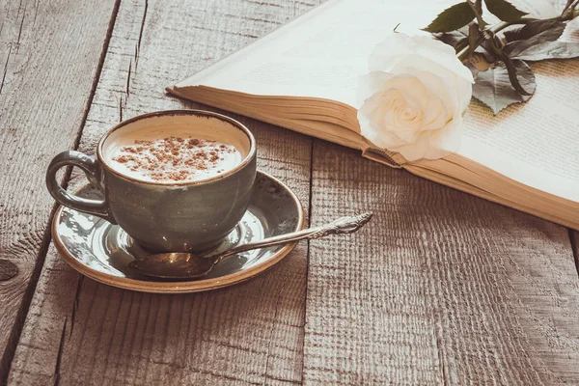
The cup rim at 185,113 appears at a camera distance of 69 centimetres.
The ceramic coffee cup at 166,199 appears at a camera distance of 63 centimetres.
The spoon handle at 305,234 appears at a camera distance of 67 centimetres.
